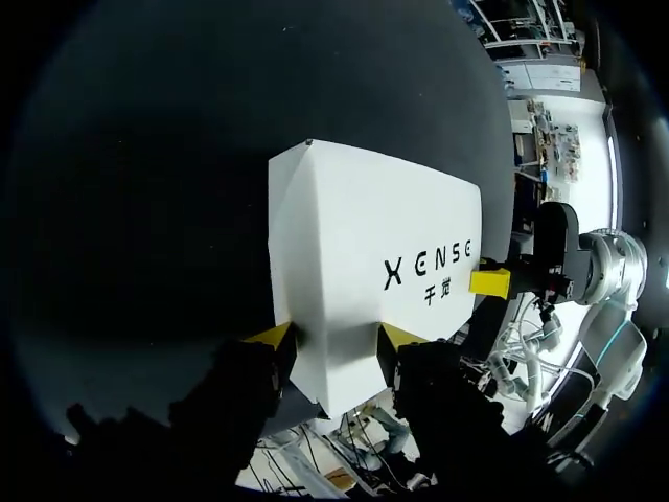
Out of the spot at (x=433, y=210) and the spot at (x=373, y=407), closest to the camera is the spot at (x=433, y=210).
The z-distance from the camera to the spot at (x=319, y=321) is 9.1 centimeters.
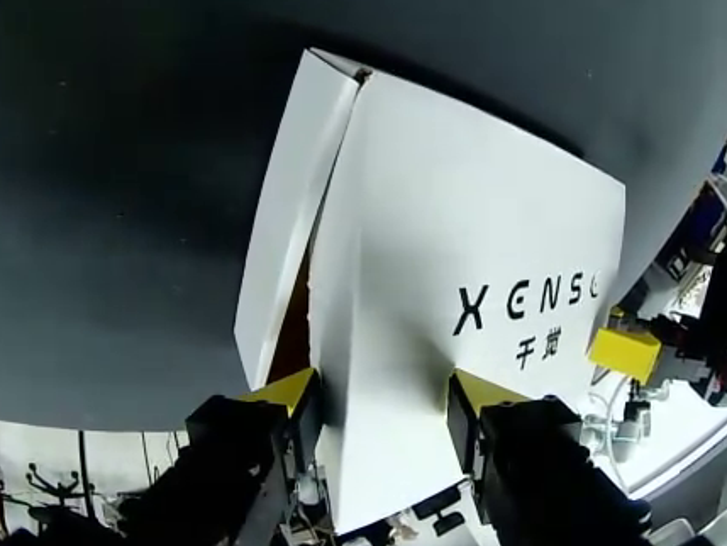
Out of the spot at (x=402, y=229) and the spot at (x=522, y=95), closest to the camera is the spot at (x=402, y=229).
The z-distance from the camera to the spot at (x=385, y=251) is 9.6 centimeters.
